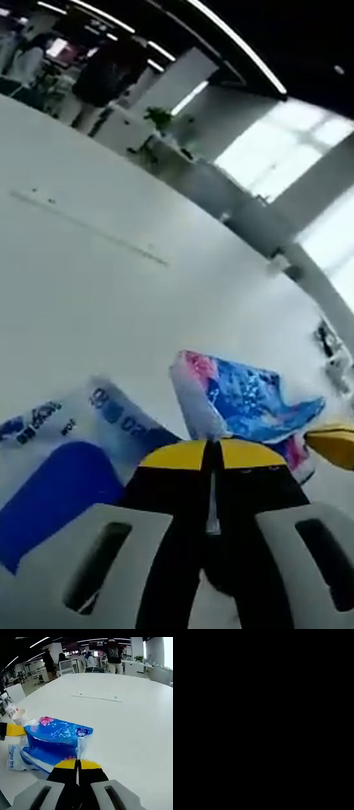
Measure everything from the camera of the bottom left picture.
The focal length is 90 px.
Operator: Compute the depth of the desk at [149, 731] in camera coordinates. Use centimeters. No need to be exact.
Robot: 26 cm or so.
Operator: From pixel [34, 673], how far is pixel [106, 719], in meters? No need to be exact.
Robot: Straight line: 5.18 m.
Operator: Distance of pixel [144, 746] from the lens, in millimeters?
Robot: Estimated at 225 mm.
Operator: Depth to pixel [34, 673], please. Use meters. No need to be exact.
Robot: 3.73 m or so.
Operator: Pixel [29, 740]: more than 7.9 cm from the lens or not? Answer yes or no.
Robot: yes
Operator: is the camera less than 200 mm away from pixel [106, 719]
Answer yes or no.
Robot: no
